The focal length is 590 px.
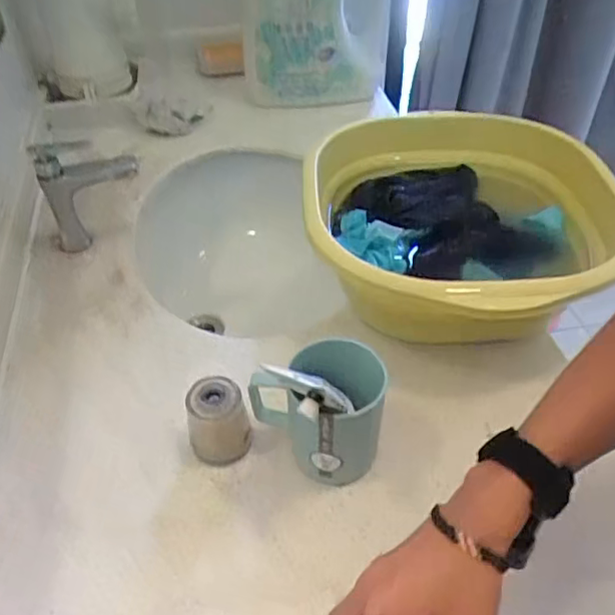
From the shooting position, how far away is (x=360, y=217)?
2.179ft

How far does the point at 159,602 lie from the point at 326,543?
0.135 meters

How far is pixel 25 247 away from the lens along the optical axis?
737 millimetres

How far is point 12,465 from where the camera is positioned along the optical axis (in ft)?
1.760

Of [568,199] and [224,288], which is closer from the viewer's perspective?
[568,199]

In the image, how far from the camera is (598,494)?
18.99 inches

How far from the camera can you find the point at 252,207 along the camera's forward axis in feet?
2.992

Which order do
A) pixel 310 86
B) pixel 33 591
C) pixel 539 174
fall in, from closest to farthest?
pixel 33 591 → pixel 539 174 → pixel 310 86

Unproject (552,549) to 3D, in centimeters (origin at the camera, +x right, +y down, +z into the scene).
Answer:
(18.7, 18.5, 45.1)

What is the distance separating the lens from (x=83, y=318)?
671 millimetres

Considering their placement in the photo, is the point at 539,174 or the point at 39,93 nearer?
the point at 539,174

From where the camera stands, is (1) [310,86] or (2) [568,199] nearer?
(2) [568,199]

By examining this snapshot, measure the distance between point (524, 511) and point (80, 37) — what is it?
36.92 inches

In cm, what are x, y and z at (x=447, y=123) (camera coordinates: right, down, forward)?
(17.4, -22.8, 73.3)

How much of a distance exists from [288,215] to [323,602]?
1.995 ft

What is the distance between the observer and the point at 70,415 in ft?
1.939

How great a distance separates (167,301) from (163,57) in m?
0.495

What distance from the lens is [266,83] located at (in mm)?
1030

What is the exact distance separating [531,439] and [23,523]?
1.348ft

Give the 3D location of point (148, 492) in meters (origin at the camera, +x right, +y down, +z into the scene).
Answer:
(-0.138, 0.161, 0.515)

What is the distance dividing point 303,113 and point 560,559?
2.779 ft

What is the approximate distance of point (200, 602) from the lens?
1.464ft

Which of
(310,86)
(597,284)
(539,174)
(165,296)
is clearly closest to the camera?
(597,284)
